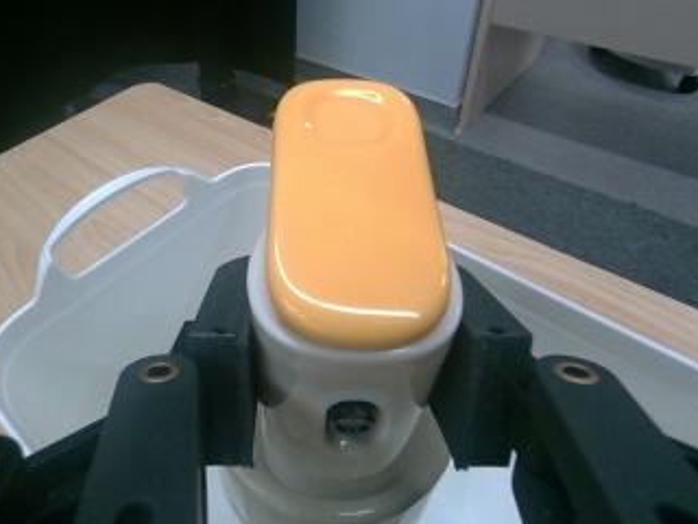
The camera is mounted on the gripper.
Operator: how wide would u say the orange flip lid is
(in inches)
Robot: Something like 1.1 inches.
